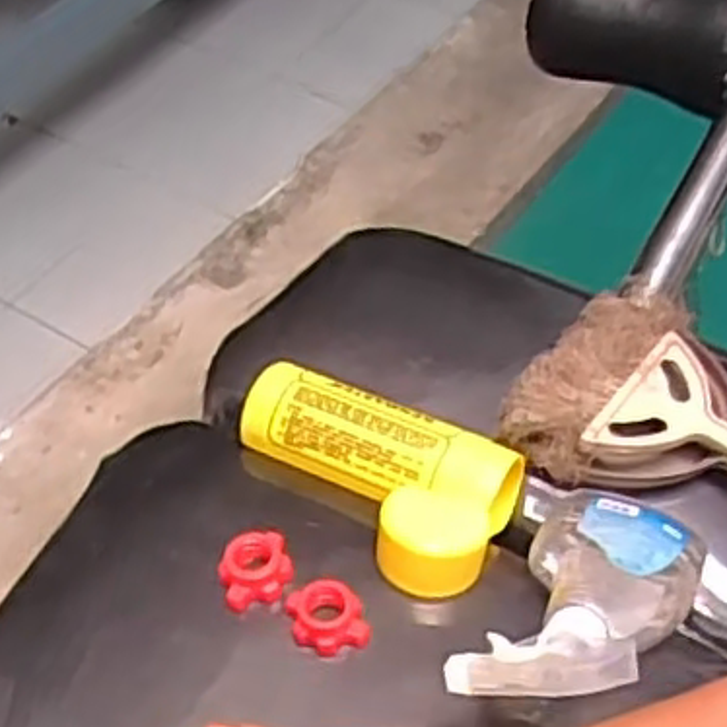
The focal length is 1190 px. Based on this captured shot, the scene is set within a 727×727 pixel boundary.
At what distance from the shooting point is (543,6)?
1.185 metres

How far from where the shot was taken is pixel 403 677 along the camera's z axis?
65.7cm

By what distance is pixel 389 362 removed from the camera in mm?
885

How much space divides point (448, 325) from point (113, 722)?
1.331ft

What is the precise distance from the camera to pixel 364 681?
65.5 centimetres

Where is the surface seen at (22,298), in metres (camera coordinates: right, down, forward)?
(-0.601, -0.113, 2.109)

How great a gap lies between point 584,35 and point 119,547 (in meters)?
0.732

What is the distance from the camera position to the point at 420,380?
0.879 m

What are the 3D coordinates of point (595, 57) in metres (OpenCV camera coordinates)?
(0.229, -0.300, 1.191)

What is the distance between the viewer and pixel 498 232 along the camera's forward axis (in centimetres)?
187.3

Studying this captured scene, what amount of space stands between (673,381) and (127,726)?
41.2 cm

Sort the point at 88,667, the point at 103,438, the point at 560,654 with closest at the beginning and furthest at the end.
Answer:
the point at 560,654 < the point at 88,667 < the point at 103,438

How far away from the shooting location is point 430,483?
2.390ft

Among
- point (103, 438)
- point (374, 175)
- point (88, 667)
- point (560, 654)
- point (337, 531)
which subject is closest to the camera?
point (560, 654)

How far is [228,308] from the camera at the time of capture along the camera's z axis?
5.699ft

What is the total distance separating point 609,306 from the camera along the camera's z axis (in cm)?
82.0

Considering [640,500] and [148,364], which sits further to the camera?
[148,364]

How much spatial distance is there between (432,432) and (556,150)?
3.761ft

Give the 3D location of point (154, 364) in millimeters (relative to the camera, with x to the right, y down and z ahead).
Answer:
(-295, 3, 1683)

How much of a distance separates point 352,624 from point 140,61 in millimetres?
2015

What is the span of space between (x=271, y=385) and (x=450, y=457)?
0.135 m

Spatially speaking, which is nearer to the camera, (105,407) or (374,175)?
(105,407)

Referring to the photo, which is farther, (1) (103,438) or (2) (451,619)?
(1) (103,438)
